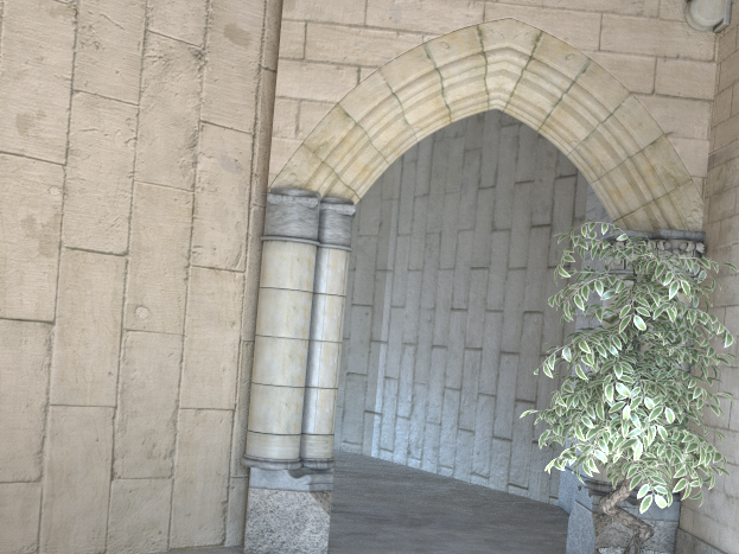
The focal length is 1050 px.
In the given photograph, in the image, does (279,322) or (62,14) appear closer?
(62,14)

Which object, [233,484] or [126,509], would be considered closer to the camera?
[126,509]

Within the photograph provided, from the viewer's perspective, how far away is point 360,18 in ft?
17.0

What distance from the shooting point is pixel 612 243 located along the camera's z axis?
5338mm

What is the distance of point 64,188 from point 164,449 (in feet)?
4.19

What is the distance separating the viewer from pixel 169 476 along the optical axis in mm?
4892

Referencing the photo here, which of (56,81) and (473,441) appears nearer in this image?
(56,81)

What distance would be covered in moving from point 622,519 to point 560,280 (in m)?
3.95

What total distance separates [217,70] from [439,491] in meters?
3.97

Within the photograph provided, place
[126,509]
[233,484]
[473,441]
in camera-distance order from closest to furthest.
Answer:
[126,509] < [233,484] < [473,441]

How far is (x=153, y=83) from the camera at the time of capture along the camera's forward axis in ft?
15.9

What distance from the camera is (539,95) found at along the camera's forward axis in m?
5.34

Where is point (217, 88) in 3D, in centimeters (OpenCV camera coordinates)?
(-72, -89, 508)

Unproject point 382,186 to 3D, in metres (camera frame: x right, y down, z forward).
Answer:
(0.13, -0.86, 10.22)

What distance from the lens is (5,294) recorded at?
435 cm

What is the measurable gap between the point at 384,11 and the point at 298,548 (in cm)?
262

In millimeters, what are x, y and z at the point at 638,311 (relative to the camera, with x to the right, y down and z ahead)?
(967, 125, 3774)

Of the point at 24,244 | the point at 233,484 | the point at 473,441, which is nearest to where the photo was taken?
the point at 24,244

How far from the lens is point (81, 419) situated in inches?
180

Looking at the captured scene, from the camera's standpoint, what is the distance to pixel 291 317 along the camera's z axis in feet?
16.5

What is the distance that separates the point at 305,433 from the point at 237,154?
1.40 meters

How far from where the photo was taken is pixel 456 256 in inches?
357

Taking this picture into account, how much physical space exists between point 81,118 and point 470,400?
192 inches
